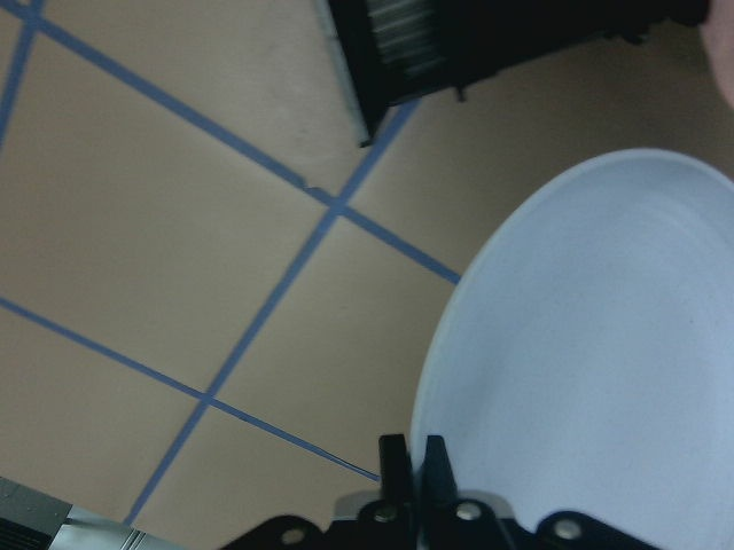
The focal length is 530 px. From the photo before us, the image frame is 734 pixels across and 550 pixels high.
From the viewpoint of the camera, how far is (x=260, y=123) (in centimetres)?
37.1

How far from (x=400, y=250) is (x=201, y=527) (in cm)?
42.5

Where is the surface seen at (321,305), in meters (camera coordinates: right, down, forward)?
(-0.040, 0.024, 0.445)

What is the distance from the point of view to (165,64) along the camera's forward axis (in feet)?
1.168

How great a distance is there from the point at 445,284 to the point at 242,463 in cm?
29.3

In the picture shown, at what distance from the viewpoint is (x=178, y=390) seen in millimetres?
503

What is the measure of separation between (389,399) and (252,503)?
21.7cm

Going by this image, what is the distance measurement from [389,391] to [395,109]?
0.253 metres

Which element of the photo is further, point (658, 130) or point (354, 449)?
point (354, 449)

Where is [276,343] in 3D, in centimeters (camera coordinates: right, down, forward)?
(-8.2, 5.8, 46.8)

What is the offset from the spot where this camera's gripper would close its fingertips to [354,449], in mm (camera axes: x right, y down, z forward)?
(-27, 114, 367)

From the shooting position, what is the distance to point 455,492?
0.411 ft

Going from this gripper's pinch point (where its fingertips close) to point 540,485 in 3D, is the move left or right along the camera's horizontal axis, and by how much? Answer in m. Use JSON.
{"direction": "right", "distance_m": 0.058}

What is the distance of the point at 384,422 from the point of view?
507 mm

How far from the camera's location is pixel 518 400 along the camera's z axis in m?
0.212

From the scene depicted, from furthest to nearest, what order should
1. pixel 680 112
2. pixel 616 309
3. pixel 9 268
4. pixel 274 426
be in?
pixel 274 426, pixel 9 268, pixel 680 112, pixel 616 309

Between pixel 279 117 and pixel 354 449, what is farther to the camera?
pixel 354 449

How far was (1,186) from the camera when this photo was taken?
1.344 ft

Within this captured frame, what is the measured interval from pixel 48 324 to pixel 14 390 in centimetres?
10.0

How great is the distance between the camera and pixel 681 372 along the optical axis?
23.9 centimetres

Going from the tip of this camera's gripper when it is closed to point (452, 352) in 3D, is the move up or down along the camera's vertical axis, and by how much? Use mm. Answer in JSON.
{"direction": "up", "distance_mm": 31}

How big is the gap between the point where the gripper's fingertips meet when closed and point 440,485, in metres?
0.034

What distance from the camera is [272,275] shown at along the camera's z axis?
43.4cm

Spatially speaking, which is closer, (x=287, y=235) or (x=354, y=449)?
(x=287, y=235)

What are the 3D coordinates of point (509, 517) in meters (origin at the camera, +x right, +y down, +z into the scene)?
(0.031, 0.054, 0.119)

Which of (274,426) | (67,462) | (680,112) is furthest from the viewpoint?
(67,462)

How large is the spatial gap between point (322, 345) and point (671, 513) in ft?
0.961
